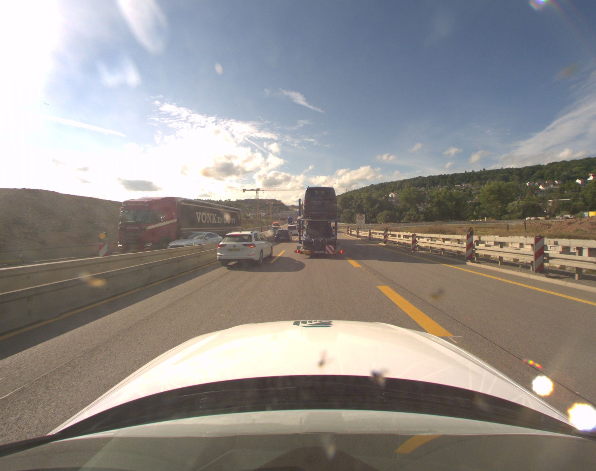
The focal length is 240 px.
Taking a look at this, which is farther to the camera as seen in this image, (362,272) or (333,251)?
(333,251)

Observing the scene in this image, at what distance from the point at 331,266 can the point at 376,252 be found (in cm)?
646

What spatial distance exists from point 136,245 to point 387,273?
54.5 ft

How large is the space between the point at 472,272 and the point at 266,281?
689 cm

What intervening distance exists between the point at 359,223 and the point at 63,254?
31103 millimetres

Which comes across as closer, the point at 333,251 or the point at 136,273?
the point at 136,273

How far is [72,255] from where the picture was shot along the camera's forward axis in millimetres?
15038

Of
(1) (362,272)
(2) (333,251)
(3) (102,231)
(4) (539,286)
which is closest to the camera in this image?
(4) (539,286)

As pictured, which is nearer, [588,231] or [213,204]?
[213,204]

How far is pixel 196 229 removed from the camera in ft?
68.9

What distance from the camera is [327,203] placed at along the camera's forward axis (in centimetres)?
1281

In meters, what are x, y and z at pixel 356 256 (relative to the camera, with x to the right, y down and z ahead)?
(3.12, 1.11, 12.61)

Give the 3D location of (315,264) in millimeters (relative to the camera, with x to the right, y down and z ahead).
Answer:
(798, 1229, 10563)

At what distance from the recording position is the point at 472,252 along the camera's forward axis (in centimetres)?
1005

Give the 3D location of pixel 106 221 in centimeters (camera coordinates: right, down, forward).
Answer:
(-1915, -140, 2514)

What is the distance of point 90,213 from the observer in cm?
2474

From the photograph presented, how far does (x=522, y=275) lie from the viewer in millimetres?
7144

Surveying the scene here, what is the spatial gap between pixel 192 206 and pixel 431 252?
1823cm

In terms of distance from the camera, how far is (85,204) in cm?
2593

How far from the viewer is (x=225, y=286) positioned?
6739 mm

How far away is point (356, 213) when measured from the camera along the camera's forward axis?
35.6 meters

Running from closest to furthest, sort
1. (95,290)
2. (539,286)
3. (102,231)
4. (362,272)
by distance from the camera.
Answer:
(95,290) → (539,286) → (362,272) → (102,231)

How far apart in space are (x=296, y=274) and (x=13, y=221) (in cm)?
2163
